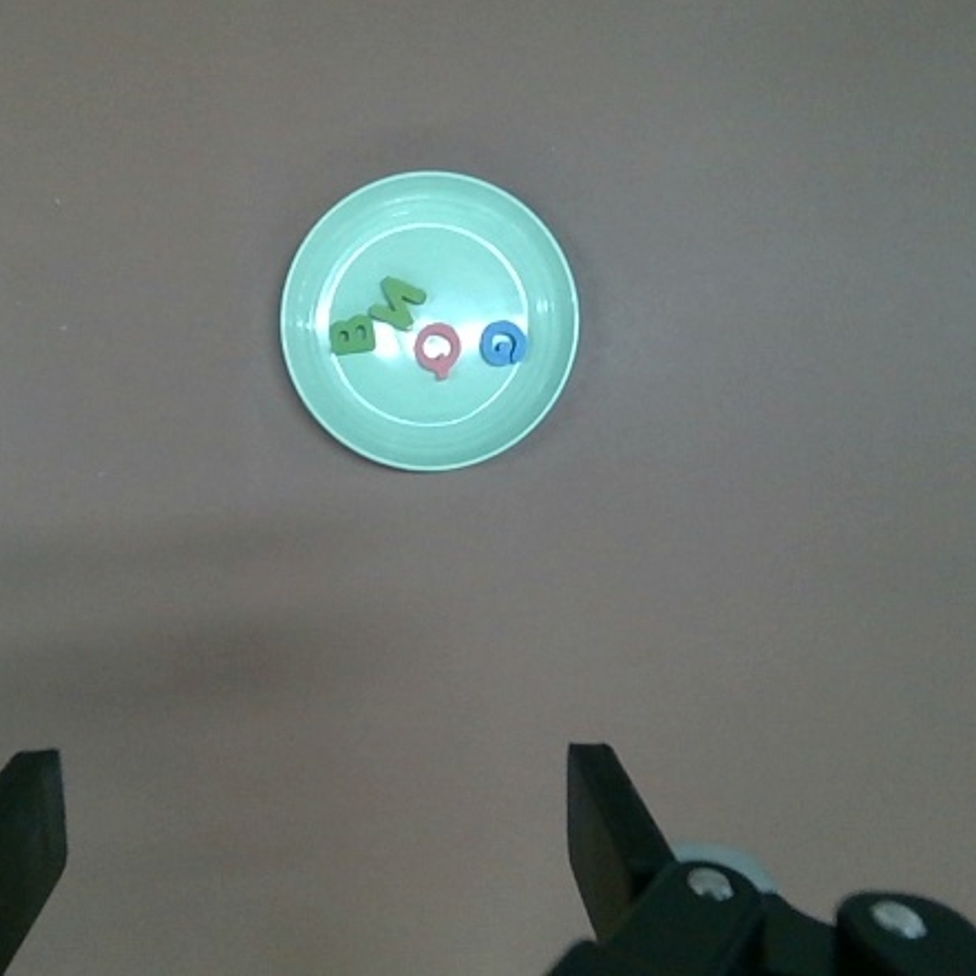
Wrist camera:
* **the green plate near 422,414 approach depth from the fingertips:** 431 millimetres
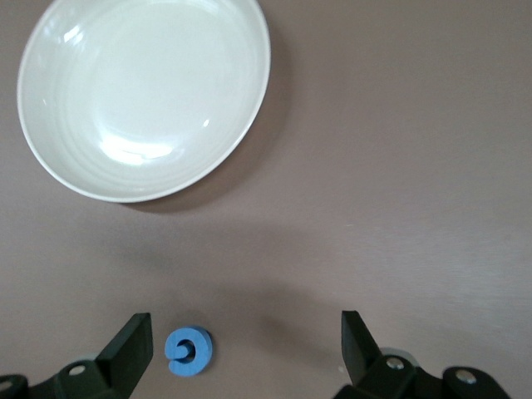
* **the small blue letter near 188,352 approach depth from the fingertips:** 54 millimetres
